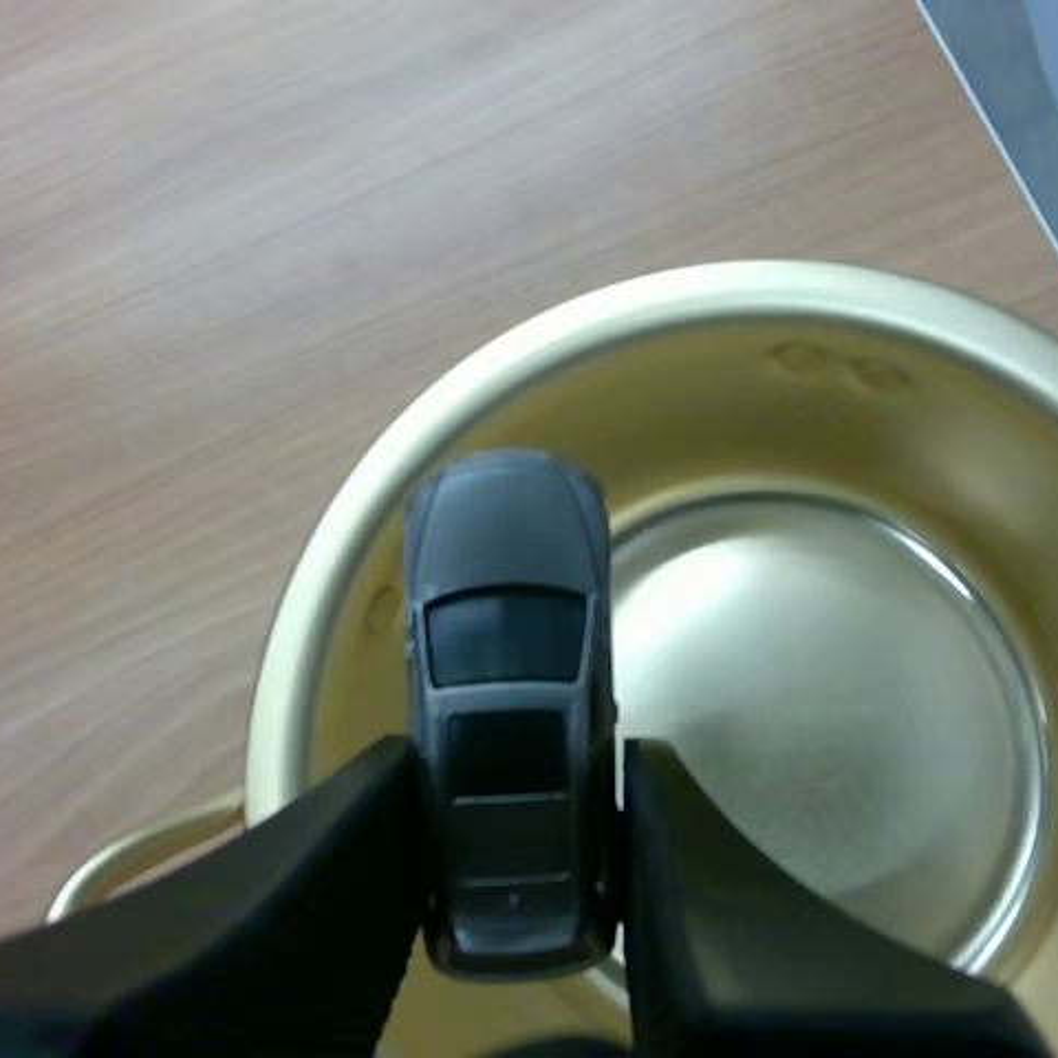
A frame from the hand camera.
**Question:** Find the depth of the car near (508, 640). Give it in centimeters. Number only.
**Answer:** 10.5

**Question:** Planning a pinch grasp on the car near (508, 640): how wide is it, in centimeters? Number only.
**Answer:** 2.5

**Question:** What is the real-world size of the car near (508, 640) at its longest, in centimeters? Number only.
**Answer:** 6.7

